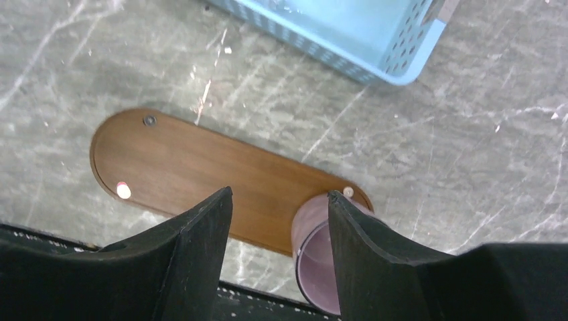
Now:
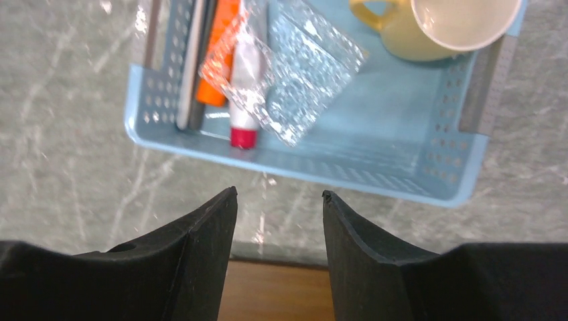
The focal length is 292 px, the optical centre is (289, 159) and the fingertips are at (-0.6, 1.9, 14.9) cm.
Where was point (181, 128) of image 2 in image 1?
out of view
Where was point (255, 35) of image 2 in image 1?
out of view
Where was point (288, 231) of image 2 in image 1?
[231, 108]
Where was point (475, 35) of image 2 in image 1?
out of view
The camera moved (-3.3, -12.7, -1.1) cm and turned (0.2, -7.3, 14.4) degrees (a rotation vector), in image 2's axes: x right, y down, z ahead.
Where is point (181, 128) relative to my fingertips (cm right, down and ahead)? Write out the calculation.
Same point in image 1: out of view, so can't triangulate
Depth by eye ≈ 30.7 cm
Right of the camera = (x - centre x) × depth / focal length = (181 - 289) × 30.7 / 292 = -11.4 cm
Down from the camera = (y - centre y) × depth / focal length = (128 - 159) × 30.7 / 292 = -3.3 cm
Offset = (right, down, depth) - fingertips = (-11.4, -3.3, 30.7) - (-0.6, 1.9, 14.9) = (-10.8, -5.2, 15.8) cm
Would the fingertips close on that exact spot? no
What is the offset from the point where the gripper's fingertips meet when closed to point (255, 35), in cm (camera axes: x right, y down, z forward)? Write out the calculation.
Same point in image 1: out of view, so can't triangulate
Depth by eye ≈ 27.5 cm
Right of the camera = (x - centre x) × depth / focal length = (255 - 289) × 27.5 / 292 = -3.2 cm
Down from the camera = (y - centre y) × depth / focal length = (35 - 159) × 27.5 / 292 = -11.7 cm
Offset = (right, down, depth) - fingertips = (-3.2, -11.7, 27.5) - (-0.6, 1.9, 14.9) = (-2.6, -13.6, 12.6) cm
Would the fingertips close on that exact spot? no
